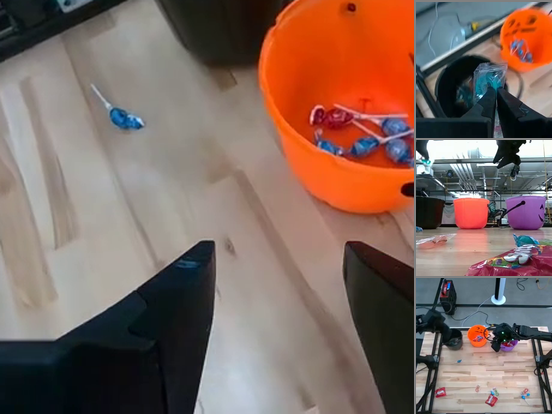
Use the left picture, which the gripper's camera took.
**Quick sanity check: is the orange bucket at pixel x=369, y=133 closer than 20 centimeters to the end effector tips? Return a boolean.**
false

